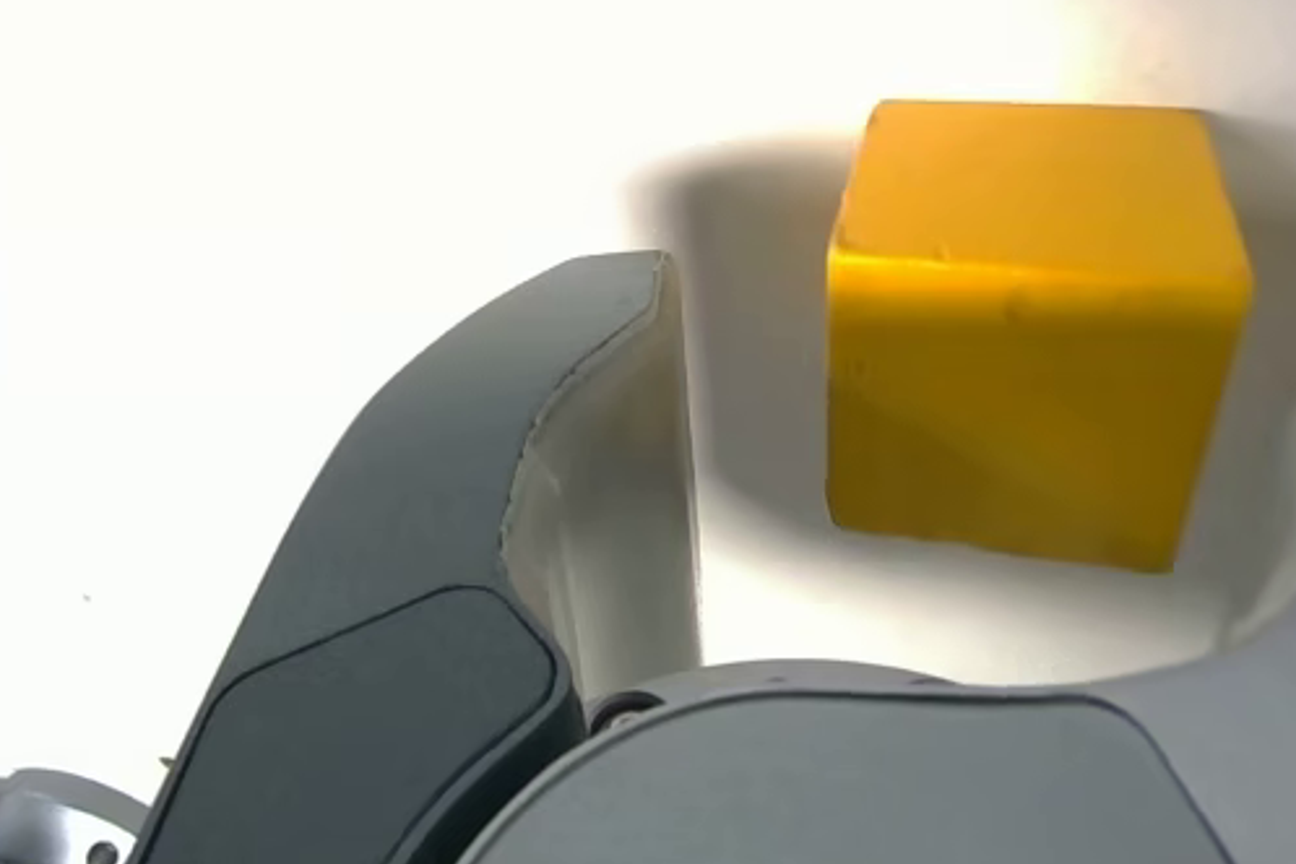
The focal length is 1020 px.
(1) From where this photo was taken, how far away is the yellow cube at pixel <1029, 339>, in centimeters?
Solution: 10.0
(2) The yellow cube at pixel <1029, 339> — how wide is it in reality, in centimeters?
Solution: 3.9
